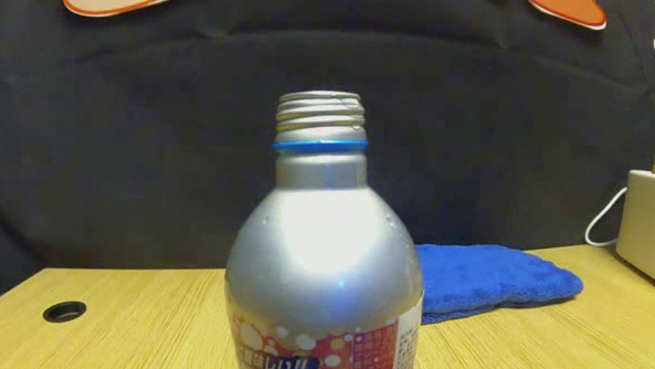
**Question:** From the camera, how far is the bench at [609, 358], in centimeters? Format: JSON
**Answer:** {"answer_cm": 19}

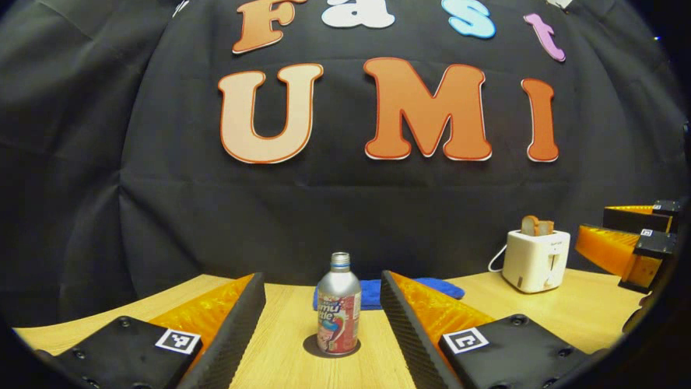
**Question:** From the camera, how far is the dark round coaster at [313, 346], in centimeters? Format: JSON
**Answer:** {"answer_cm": 34}

